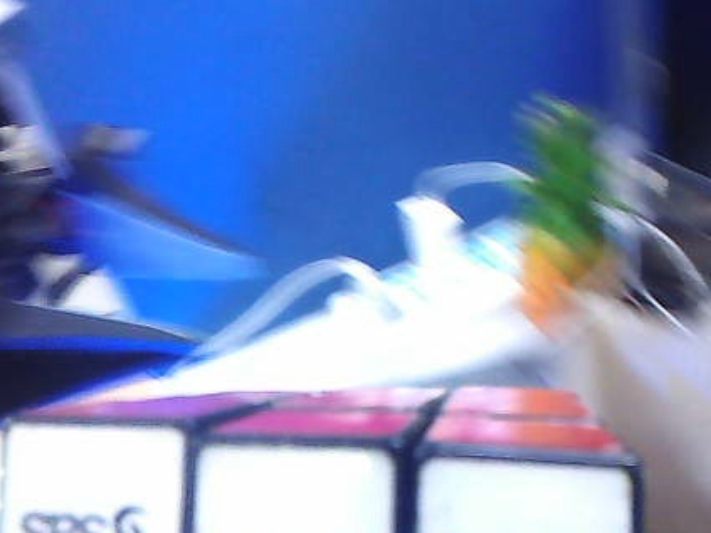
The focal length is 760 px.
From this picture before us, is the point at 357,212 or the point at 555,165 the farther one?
the point at 357,212

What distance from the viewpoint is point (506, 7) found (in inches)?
28.93

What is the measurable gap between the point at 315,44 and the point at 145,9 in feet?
0.473

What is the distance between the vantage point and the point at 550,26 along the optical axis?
0.759 meters

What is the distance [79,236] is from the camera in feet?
1.044

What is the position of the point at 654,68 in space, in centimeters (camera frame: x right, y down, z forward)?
(22.8, -15.2, 56.6)

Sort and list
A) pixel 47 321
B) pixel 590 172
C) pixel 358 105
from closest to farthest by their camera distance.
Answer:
pixel 47 321, pixel 590 172, pixel 358 105

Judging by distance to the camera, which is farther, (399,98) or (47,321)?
(399,98)

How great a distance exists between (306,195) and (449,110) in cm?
16.8

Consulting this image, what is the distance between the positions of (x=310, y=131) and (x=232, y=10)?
12.8 centimetres

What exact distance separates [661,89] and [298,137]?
0.328 meters

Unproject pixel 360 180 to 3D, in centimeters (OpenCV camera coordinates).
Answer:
(0.5, -8.6, 76.4)

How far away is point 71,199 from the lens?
1.012 ft

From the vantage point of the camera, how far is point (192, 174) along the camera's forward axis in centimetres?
70.5

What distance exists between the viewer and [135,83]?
0.655 meters

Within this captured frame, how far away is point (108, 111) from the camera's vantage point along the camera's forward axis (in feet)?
2.163

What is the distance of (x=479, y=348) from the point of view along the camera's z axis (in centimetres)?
73.4

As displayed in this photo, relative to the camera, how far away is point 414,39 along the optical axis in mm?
718

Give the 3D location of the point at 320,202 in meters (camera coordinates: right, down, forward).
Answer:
(-0.035, -0.063, 0.761)

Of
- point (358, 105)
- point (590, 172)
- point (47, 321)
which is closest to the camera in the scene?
point (47, 321)

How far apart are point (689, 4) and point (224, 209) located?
43.6cm

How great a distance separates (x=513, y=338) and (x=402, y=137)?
0.228 m

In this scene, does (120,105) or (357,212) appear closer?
(120,105)
